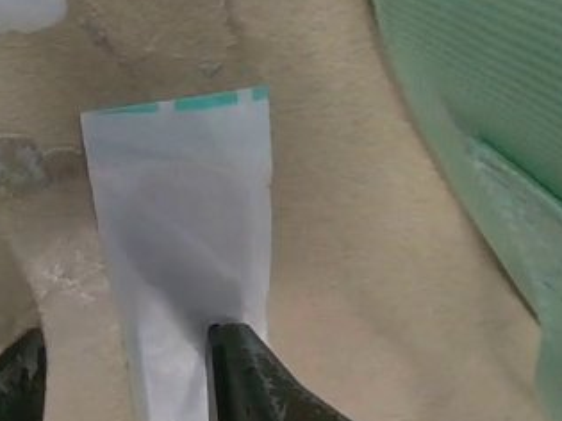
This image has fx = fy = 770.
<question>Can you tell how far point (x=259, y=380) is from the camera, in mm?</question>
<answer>114 millimeters</answer>
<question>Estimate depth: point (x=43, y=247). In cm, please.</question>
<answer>13.6 centimeters</answer>
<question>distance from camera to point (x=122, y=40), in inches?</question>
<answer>4.8 inches</answer>
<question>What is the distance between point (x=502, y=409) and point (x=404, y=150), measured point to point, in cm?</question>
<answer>8.6 centimeters</answer>
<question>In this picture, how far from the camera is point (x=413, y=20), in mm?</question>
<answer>117 millimeters</answer>
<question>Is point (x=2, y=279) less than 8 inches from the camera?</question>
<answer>yes</answer>
